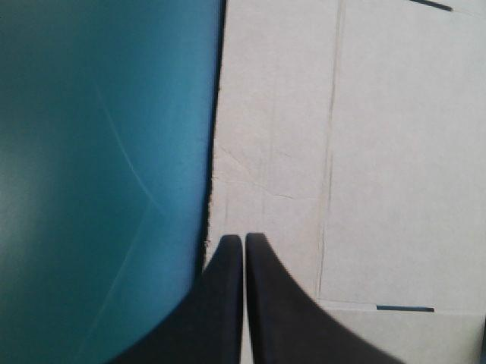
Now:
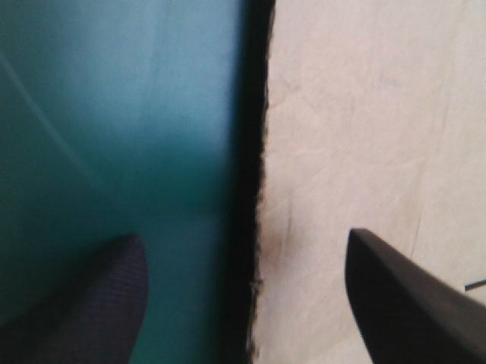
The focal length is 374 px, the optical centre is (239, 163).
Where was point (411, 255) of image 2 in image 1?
[326, 265]
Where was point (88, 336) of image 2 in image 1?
on the gripper
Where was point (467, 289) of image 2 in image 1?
[391, 312]
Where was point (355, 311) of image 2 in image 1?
on the gripper
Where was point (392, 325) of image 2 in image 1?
on the gripper
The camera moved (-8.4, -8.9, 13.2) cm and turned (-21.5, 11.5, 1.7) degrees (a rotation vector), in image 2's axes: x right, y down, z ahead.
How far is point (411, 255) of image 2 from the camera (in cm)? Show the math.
In image 1: (326, 265)
Lens distortion: small
Corrected for the turn = (326, 265) rotated by (21.5, -11.5, -1.7) degrees = (248, 120)
Parallax in x = 248 - 411 = -163 px
Pixels from centre = 248 - 239 = 9 px
Depth = (focal length × move right - pixels from centre × move ahead) / parallax = (374 × (-8.4) - 9 × 13.2) / (-163) = (-3141.6 - 118.8) / (-163) = -3260.4 / (-163) = 20.0 cm
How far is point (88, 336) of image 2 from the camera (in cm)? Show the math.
In image 1: it moves with the camera, so can't triangulate
Estimated depth ≈ 8.1 cm
